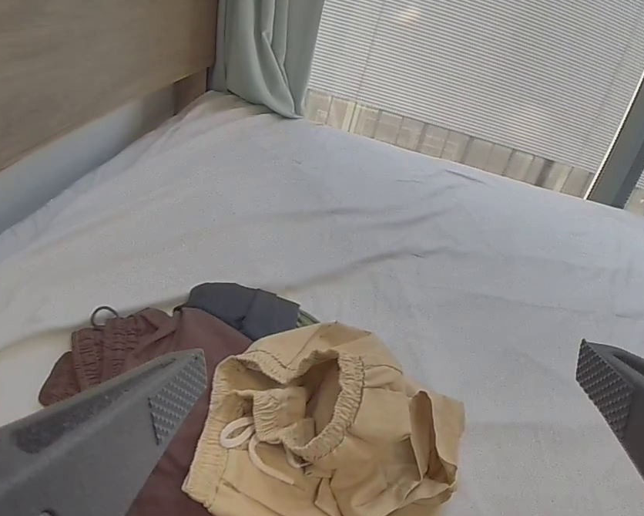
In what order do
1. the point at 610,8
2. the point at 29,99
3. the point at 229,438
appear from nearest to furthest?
the point at 229,438 < the point at 29,99 < the point at 610,8

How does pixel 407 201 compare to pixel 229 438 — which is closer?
pixel 229 438

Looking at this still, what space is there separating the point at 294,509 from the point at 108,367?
0.808ft

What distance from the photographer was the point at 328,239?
0.785 metres

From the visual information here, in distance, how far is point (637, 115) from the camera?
46.21 inches

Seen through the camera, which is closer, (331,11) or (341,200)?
(341,200)

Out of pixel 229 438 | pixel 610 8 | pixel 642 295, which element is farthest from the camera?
pixel 610 8

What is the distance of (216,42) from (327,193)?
2.245ft

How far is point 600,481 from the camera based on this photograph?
1.521ft

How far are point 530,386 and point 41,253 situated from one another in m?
0.775

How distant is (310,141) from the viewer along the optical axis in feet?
3.718

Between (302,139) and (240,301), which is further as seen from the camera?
(302,139)

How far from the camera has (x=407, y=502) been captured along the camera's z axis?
38.6 centimetres

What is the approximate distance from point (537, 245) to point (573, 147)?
27.95 inches

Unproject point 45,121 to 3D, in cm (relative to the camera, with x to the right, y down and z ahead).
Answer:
(-49.1, -20.7, 60.7)

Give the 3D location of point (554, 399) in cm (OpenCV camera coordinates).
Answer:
(35.4, 24.3, 57.3)

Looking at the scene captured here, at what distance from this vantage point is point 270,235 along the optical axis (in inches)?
29.46

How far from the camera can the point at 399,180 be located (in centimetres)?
107.1

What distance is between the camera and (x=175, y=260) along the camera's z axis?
640 mm

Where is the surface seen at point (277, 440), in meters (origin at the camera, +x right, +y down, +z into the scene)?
(-0.045, 0.178, 0.391)

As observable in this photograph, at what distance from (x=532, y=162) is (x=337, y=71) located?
84.8cm

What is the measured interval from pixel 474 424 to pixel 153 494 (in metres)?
0.400

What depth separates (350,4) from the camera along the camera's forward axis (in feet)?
3.835
